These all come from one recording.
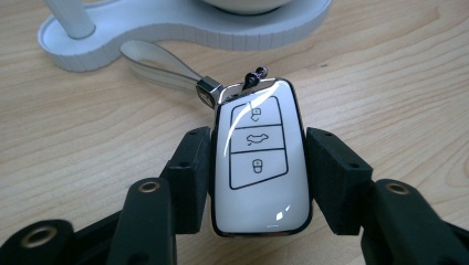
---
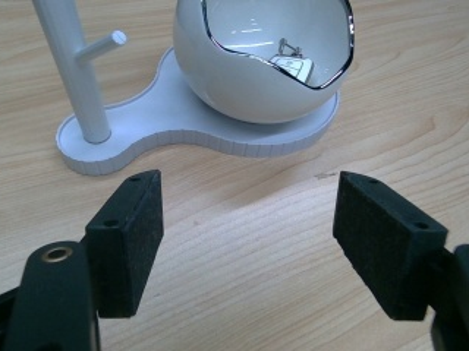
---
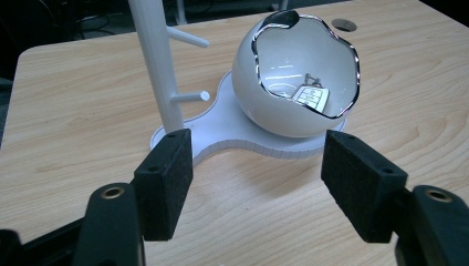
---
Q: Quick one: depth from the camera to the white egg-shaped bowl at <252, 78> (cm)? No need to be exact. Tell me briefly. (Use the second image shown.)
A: It's about 19 cm away.
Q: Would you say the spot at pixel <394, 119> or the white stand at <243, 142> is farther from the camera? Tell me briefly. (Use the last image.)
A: I think the spot at pixel <394, 119>.
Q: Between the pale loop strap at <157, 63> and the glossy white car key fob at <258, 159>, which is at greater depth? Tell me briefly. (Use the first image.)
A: The pale loop strap sits farther back.
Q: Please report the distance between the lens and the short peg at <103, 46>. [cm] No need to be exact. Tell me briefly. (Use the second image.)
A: Close to 15 cm.
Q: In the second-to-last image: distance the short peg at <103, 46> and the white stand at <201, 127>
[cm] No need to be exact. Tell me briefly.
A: I'd say 11 cm.
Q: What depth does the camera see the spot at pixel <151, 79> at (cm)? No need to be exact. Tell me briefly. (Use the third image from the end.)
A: About 17 cm from the camera.
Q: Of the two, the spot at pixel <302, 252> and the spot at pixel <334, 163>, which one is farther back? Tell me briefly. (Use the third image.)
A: the spot at pixel <302, 252>
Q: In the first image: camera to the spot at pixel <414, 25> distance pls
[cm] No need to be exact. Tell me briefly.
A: Around 21 cm.
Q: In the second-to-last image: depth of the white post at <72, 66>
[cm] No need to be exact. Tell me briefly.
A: It's roughly 18 cm from the lens.
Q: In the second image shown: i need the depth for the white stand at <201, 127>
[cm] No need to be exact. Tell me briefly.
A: The depth is 25 cm.
